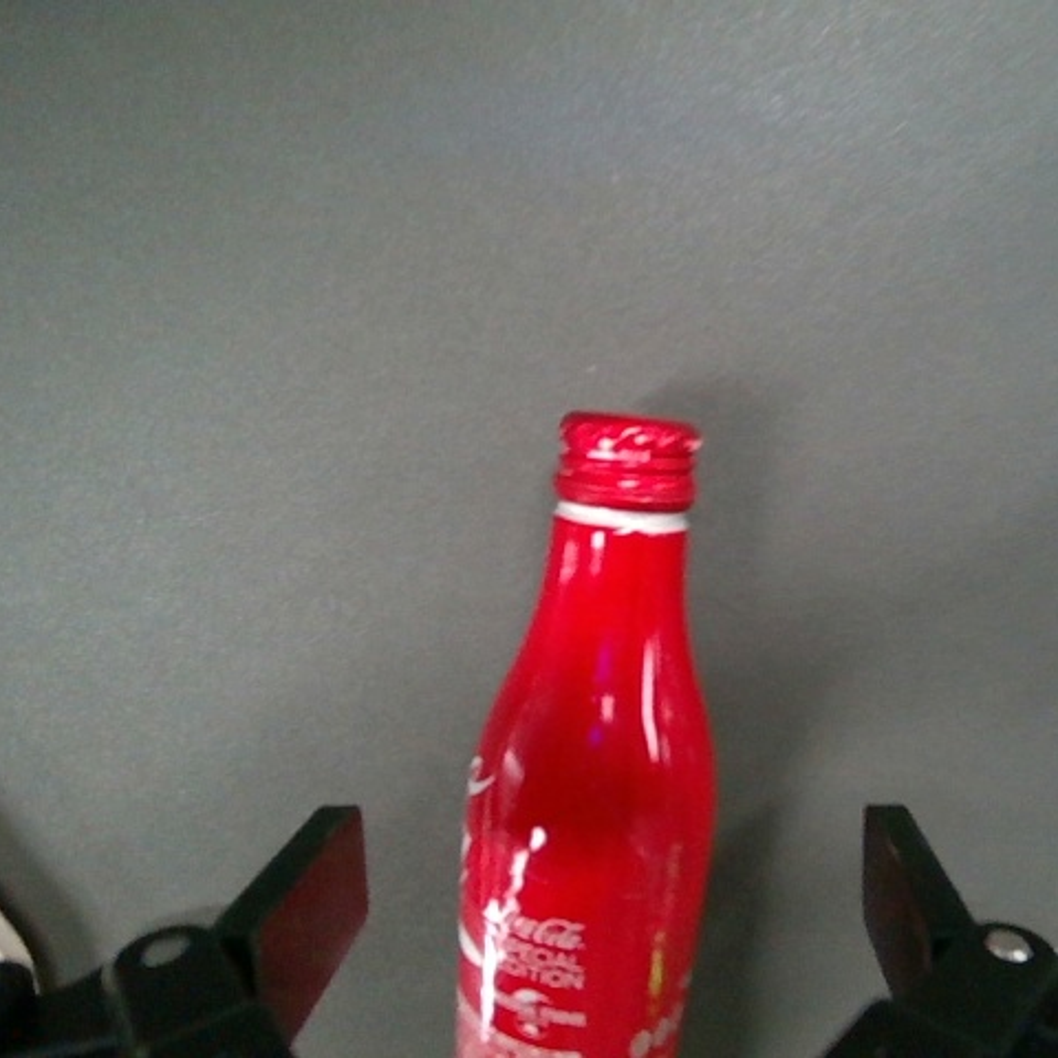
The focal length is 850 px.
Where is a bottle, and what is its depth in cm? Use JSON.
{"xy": [591, 787], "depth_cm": 15.6}
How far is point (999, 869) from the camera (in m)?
0.208
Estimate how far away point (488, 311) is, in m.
0.192
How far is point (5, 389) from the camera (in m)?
0.195
